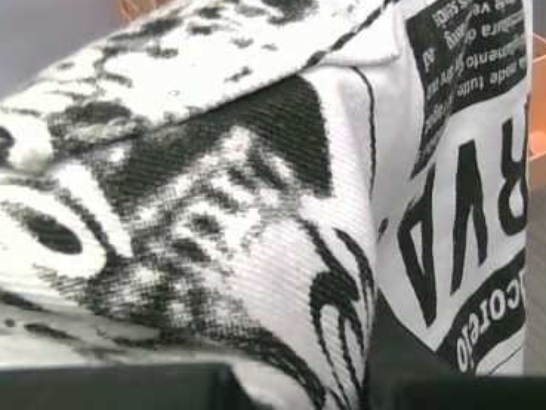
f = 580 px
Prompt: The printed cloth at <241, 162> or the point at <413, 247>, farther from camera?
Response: The point at <413, 247> is farther.

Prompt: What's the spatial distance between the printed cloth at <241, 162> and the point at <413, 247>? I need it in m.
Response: About 0.068 m.

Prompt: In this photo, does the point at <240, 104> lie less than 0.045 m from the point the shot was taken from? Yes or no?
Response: No

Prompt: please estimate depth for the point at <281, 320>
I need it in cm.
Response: About 7.3 cm from the camera.

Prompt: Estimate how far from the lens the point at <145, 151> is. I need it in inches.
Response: The depth is 3.1 in.

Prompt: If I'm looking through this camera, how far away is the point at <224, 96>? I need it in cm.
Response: It's about 8.6 cm away.

